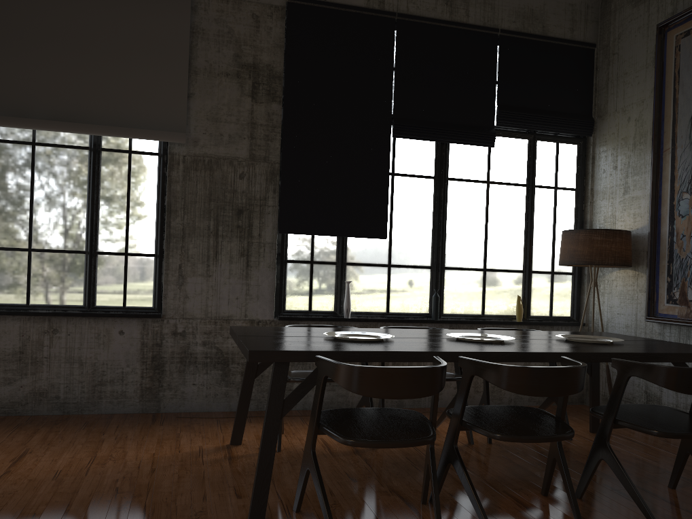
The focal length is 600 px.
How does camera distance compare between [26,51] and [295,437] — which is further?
[26,51]

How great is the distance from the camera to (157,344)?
6.07m

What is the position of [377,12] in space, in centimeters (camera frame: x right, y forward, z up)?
(34, 673, 272)

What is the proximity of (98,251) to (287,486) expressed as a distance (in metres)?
3.29

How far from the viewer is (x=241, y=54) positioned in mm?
6341

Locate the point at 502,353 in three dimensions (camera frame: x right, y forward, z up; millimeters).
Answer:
(1022, 3920, -616)

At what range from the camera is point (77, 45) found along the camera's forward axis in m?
5.91

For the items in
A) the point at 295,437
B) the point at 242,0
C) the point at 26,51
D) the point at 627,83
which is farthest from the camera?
the point at 627,83

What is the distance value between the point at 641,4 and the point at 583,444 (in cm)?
484

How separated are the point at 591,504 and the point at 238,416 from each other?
2.77 metres

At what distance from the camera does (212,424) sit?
566cm

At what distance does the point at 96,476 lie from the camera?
163 inches

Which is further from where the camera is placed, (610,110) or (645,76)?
(610,110)

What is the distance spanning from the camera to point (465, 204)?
7072 millimetres

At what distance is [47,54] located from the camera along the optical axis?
19.1 ft

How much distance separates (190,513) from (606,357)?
9.53ft

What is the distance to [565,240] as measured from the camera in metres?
6.61

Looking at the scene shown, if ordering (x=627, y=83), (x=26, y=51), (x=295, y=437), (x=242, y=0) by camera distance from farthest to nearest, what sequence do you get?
(x=627, y=83), (x=242, y=0), (x=26, y=51), (x=295, y=437)

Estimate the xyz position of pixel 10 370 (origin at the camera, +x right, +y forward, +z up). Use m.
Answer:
(-3.21, 5.72, -1.06)

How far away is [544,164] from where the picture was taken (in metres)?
7.34

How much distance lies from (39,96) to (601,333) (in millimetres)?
5868

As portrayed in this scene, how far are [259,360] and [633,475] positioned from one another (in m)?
3.14

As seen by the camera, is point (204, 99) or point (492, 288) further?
point (492, 288)
